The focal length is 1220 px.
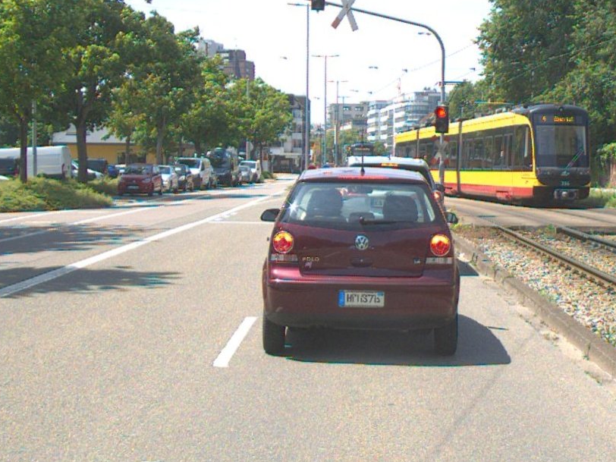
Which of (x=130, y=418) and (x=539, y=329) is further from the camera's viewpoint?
(x=539, y=329)

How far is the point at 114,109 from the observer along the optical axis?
58125mm

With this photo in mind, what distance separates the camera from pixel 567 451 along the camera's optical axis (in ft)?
22.0

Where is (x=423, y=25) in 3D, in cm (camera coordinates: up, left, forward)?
(562, -332, 3489)

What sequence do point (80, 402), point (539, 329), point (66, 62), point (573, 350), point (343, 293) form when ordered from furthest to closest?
point (66, 62)
point (539, 329)
point (573, 350)
point (343, 293)
point (80, 402)

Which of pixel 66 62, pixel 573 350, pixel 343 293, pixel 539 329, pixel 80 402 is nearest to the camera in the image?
pixel 80 402

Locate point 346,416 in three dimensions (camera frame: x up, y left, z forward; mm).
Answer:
(-1067, -236, 7491)

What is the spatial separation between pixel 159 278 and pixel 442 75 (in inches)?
791

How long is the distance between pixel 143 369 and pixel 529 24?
69.4 m

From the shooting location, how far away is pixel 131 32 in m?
56.7

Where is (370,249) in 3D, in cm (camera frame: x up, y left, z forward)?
(-14, -49, 956)

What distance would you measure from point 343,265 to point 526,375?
5.39 ft

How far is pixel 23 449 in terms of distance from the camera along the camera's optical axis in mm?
6674

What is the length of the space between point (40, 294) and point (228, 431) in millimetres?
7411

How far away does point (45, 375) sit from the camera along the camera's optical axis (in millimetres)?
8891

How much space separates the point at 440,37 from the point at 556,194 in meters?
9.49

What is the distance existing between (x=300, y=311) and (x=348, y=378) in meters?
0.85

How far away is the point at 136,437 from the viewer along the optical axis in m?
6.98

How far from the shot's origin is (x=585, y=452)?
263 inches

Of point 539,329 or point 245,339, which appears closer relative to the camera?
point 245,339

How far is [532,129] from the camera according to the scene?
41.8 meters

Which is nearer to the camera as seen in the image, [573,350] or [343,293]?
[343,293]

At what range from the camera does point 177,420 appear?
7.35m
